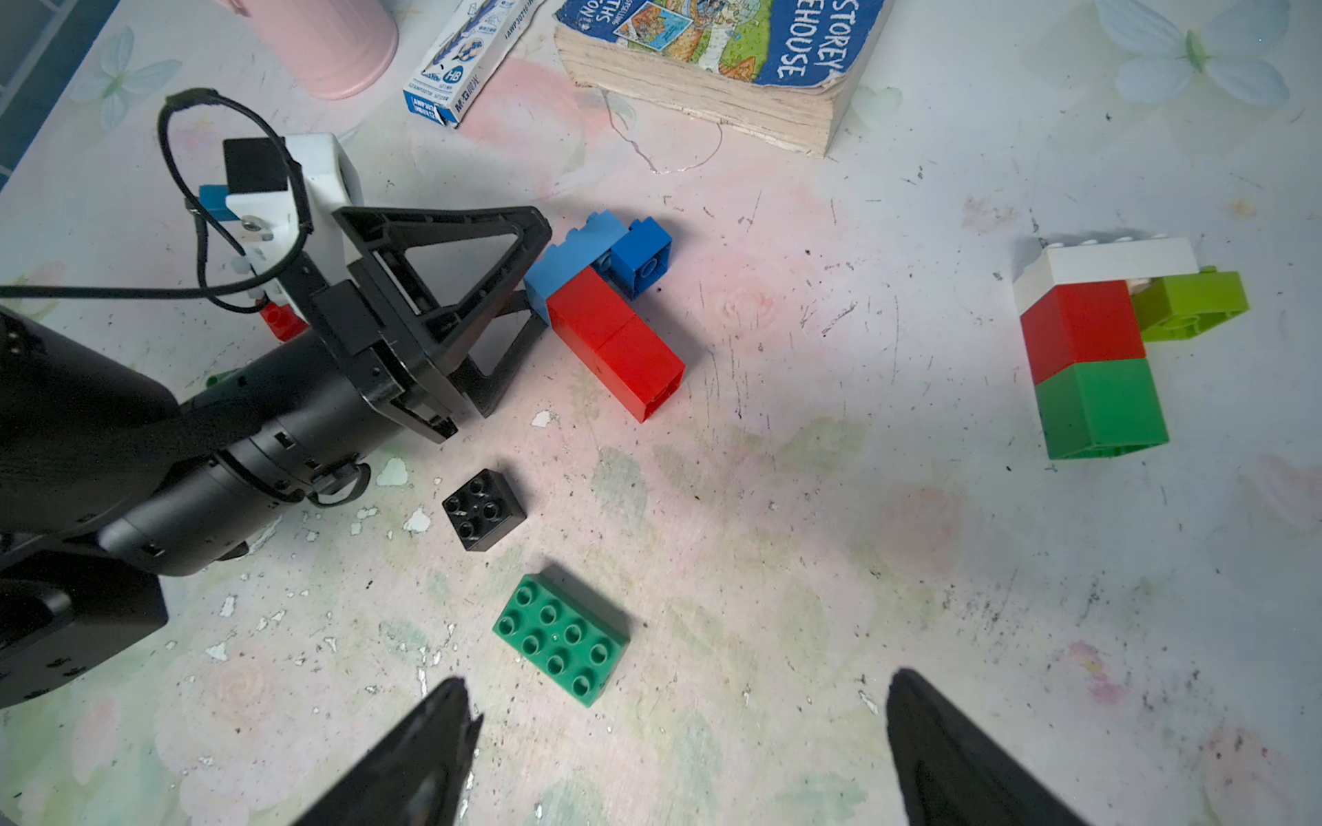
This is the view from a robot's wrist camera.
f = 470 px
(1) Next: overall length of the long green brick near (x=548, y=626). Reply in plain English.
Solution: In real life, the long green brick near (x=548, y=626) is about 0.064 m long.
